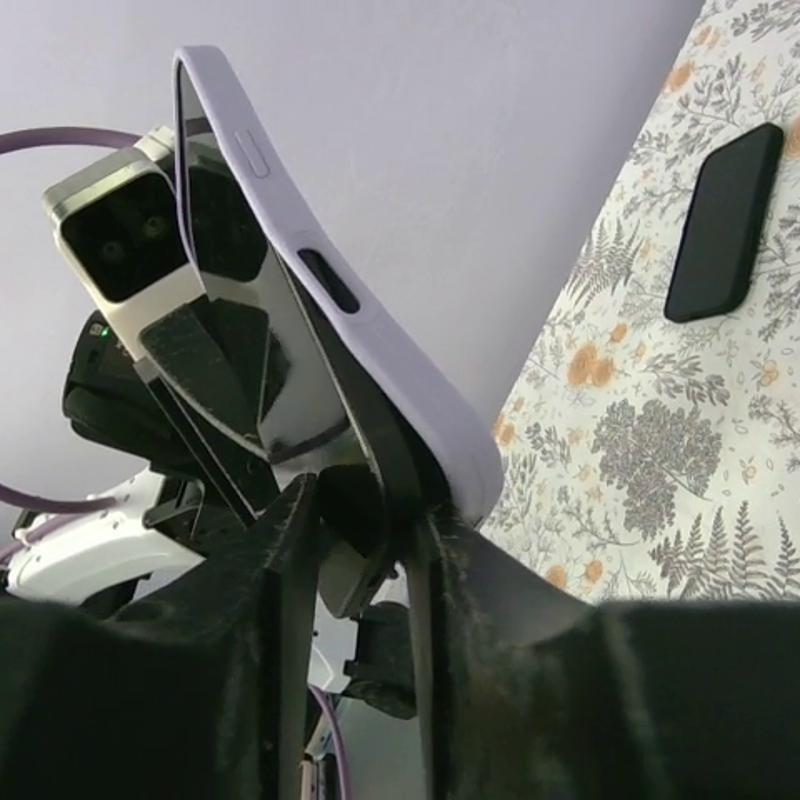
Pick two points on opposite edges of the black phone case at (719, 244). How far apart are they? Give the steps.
Physical size ≈ 15.5 cm
Edges: (701, 319), (747, 131)
Size in the image = √((747 − 701)² + (319 − 131)²) = 194 px
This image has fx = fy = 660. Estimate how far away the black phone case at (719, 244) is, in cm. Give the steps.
Distance from the camera = focal length × physical size / size in the image = 660 × 15.5 / 194 = 52.7 cm
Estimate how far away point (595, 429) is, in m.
0.59
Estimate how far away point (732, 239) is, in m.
0.48
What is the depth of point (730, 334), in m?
0.47
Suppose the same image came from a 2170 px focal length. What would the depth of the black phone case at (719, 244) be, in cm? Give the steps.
Distance from the camera = focal length × physical size / size in the image = 2170 × 15.5 / 194 = 173.4 cm
